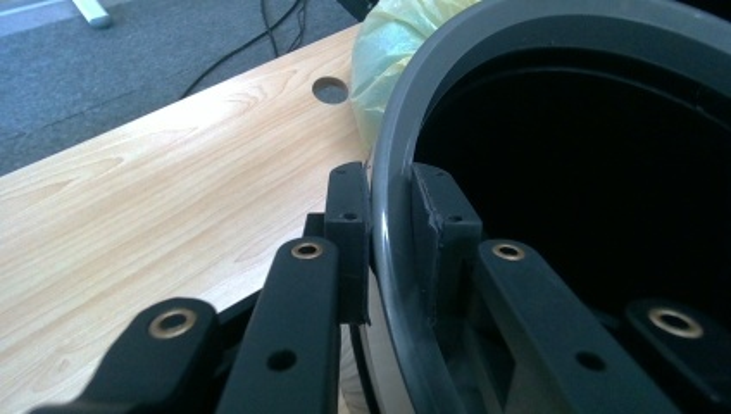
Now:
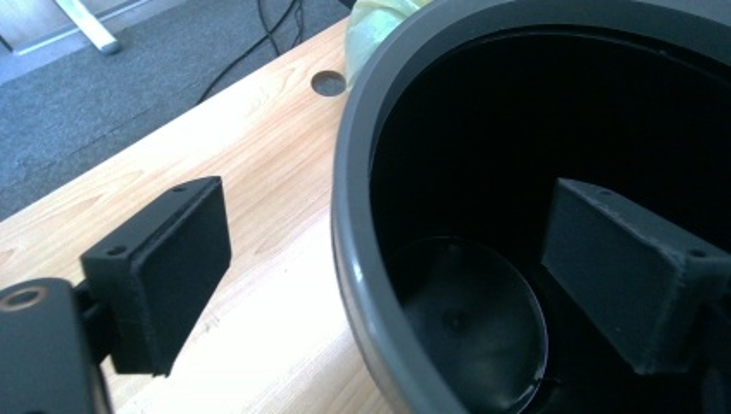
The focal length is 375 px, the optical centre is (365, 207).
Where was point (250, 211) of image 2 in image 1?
[234, 215]
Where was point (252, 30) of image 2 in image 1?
[252, 24]
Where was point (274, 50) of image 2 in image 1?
[273, 48]
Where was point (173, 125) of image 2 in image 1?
[161, 113]
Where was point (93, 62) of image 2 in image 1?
[80, 35]
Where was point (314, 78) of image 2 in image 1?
[316, 83]
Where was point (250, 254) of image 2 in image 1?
[230, 262]
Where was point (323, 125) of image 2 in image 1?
[320, 132]
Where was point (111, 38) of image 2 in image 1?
[102, 12]
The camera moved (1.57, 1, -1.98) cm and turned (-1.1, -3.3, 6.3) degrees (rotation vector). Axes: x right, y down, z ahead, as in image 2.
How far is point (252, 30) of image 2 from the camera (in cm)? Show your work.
Same point in image 1: (252, 24)
Lens distortion: small
With the camera's turn undone = (252, 24) rotated by (1.1, 3.3, -6.3) degrees = (255, 31)
Parallax in x = 255 - 252 = 3 px, too small to triangulate
Depth ~ 146.1 cm
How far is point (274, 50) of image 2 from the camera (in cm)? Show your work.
Same point in image 1: (273, 48)
Lens distortion: small
With the camera's turn undone = (273, 48) rotated by (1.1, 3.3, -6.3) degrees = (278, 52)
Parallax in x = 278 - 274 = 4 px, too small to triangulate
Depth ~ 141.9 cm
